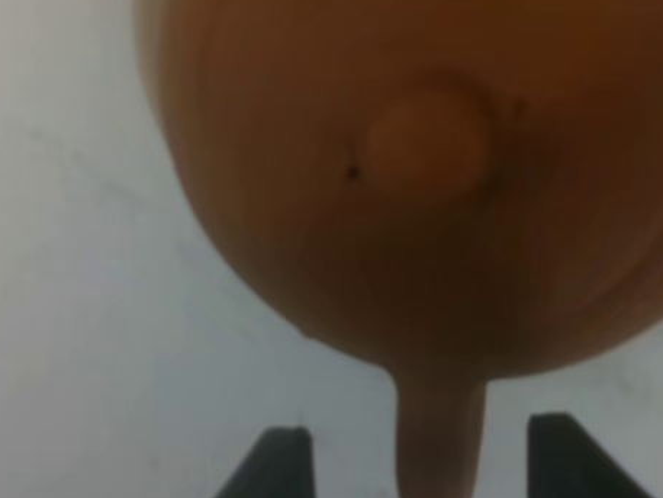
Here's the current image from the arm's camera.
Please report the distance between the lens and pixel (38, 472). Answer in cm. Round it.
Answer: About 21 cm.
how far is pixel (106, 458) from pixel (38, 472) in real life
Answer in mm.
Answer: About 18 mm.
